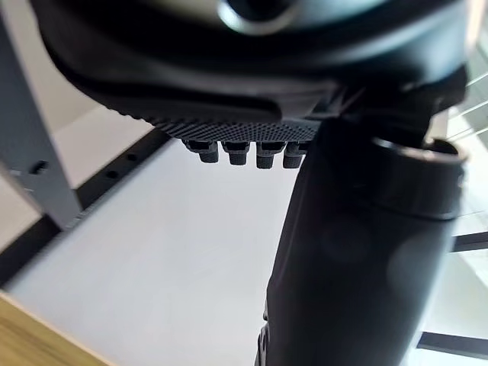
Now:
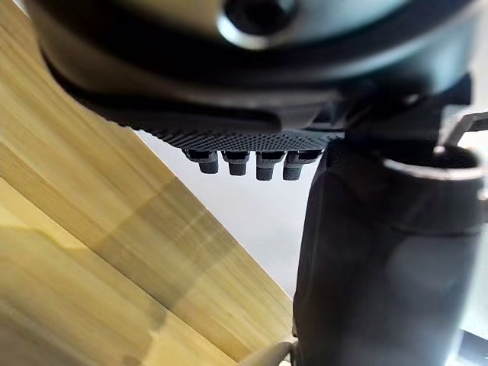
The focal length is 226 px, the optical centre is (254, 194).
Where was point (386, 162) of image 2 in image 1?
moved
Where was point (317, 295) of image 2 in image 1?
on the gripper
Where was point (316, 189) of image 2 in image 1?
on the gripper
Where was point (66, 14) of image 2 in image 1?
on the gripper
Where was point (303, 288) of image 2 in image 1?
on the gripper
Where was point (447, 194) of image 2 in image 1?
on the gripper
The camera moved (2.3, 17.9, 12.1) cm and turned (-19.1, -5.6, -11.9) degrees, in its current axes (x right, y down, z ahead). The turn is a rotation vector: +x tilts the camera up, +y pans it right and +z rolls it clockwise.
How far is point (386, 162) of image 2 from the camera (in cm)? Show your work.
Match in image 1: it moved, so can't triangulate
Depth ≈ 5.1 cm
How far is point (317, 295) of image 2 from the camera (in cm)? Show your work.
Match in image 1: it moves with the camera, so can't triangulate
Depth ≈ 6.6 cm
